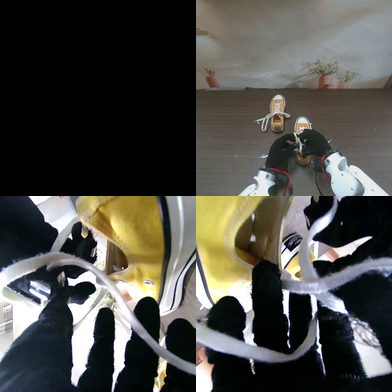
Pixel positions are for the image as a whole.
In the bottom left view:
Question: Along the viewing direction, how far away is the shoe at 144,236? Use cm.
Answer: 7.6 centimeters

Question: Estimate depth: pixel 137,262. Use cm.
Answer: 9.6 centimeters

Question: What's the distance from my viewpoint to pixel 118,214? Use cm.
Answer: 6.9 centimeters

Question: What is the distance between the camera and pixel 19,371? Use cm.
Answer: 6.2 centimeters

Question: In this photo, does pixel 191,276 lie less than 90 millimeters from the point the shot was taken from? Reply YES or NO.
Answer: NO

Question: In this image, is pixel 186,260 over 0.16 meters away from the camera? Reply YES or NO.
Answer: NO

